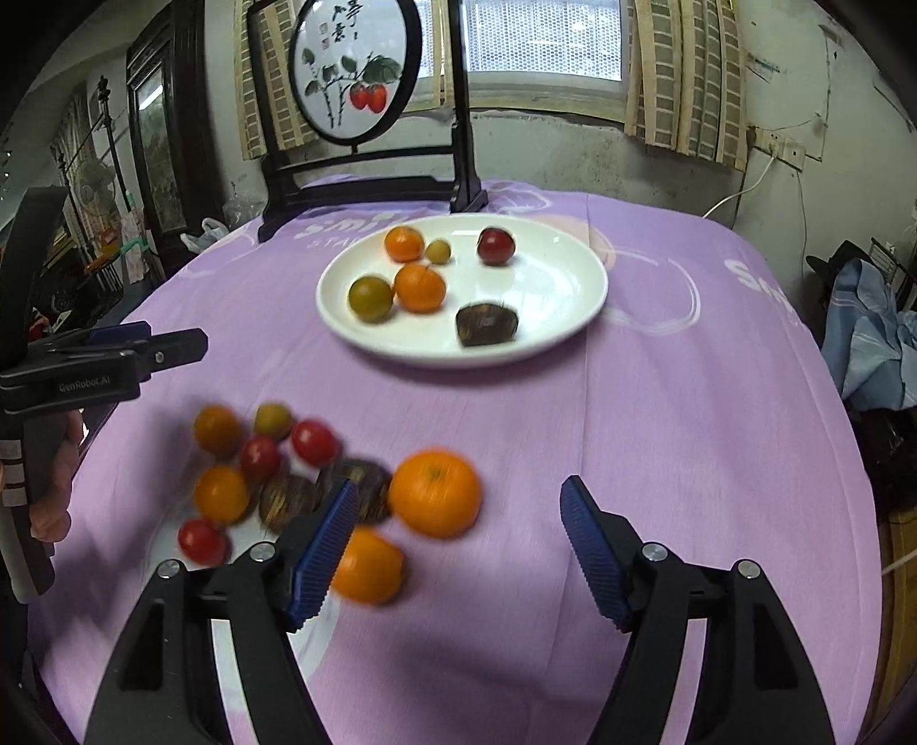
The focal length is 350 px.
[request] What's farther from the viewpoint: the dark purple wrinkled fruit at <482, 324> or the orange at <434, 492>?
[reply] The dark purple wrinkled fruit is the farther one.
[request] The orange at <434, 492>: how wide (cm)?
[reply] It's about 4.4 centimeters across.
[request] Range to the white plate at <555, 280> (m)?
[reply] Looks like 0.315 meters.
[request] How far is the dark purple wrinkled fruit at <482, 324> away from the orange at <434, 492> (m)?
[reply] It's about 0.128 meters.
